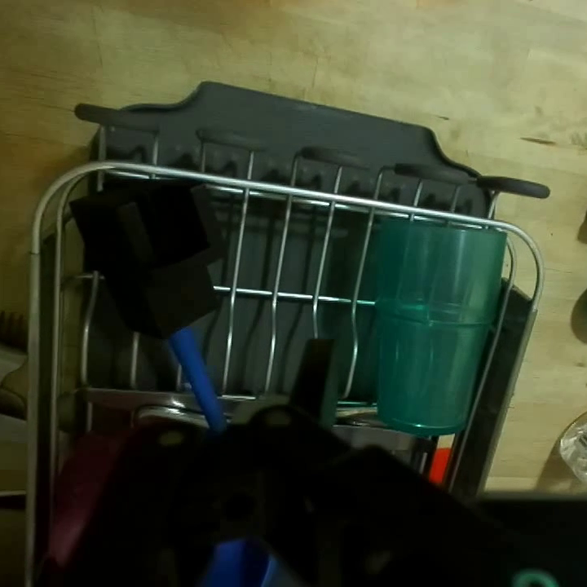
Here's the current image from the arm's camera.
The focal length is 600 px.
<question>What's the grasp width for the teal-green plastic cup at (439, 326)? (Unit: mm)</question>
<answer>79 mm</answer>
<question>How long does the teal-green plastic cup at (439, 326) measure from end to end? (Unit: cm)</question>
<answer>14.5 cm</answer>
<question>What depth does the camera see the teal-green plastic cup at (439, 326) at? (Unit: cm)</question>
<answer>38.2 cm</answer>
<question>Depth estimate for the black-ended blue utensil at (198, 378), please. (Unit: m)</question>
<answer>0.393 m</answer>
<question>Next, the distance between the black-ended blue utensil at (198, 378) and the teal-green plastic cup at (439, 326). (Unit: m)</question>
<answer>0.161 m</answer>
